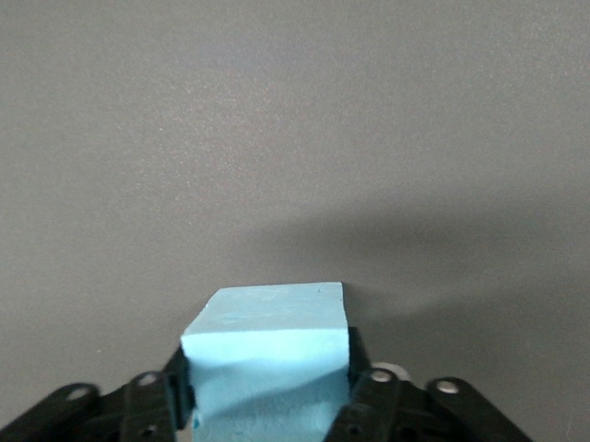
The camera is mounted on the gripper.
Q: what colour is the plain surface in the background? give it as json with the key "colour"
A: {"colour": "grey"}
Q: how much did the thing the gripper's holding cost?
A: i can't tell its price from a photo.
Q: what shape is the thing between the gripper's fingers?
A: a rectangular block
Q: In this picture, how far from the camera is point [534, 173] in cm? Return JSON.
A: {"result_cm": 16.7}
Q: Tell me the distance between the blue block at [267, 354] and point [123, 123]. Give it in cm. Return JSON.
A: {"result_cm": 13.3}
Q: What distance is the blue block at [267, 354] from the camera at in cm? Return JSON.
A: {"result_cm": 12.8}
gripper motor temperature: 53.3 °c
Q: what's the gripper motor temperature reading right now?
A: 53.3 °c
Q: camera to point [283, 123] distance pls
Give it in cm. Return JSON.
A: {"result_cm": 17.3}
